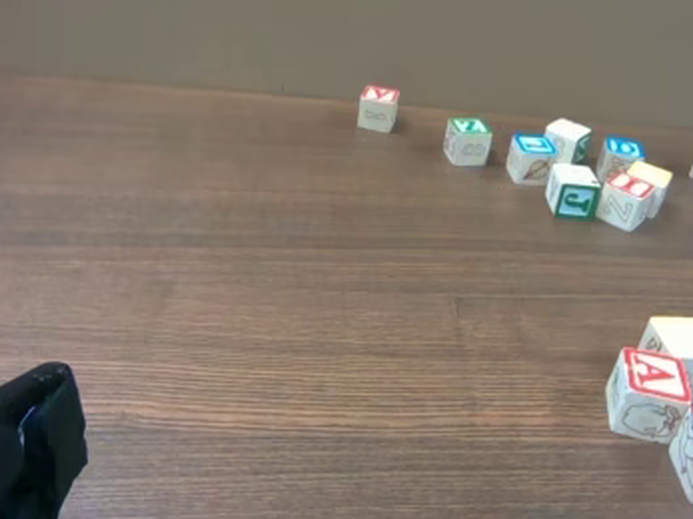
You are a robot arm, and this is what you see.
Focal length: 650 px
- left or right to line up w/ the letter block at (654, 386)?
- right
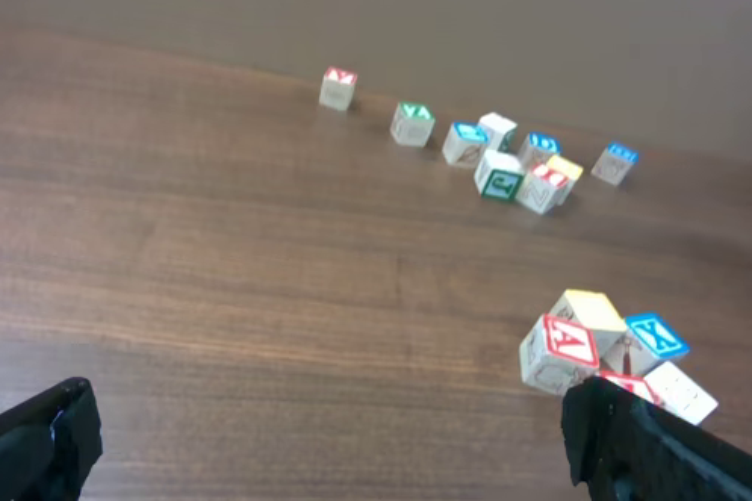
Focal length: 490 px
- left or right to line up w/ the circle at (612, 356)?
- right
